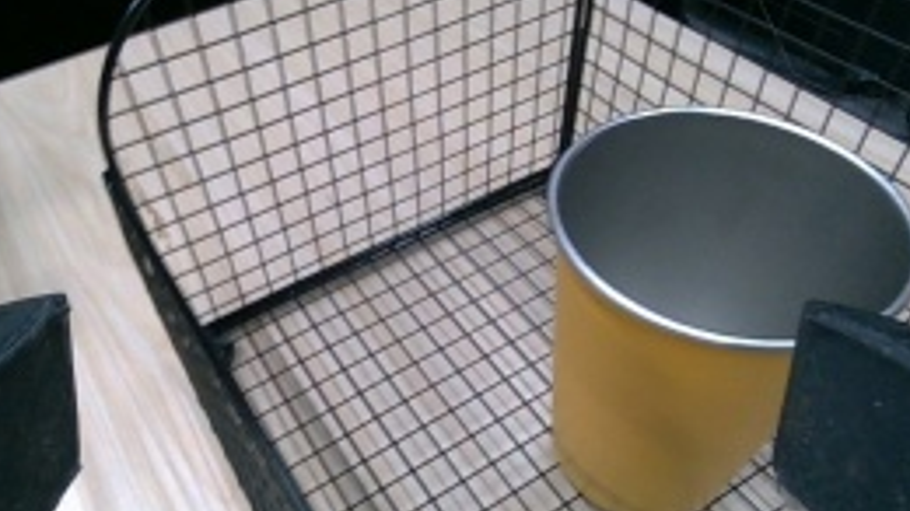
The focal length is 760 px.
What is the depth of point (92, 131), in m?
0.443
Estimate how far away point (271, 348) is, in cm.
31.9
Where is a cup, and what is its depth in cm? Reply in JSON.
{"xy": [677, 372], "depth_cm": 17.4}
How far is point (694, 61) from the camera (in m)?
0.440
